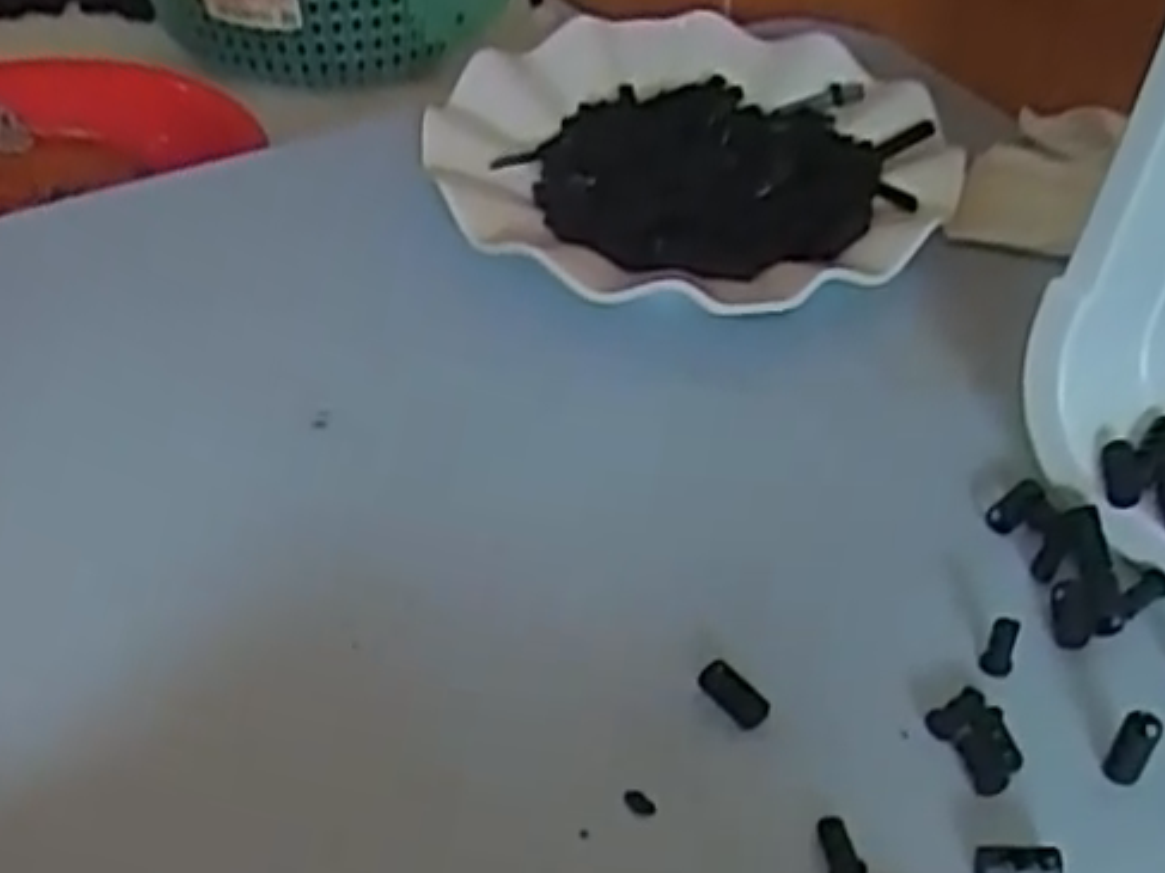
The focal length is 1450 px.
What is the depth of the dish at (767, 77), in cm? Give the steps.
Edge pixels: (421, 130), (963, 184)
Actual size ~ 19.4 cm
Size in pixels = sqrt((963 - 421)**2 + (184 - 130)**2) = 545 px
Distance = focal length * actual size / size in pixels = 1450 * 19.4 / 545 = 51.6 cm
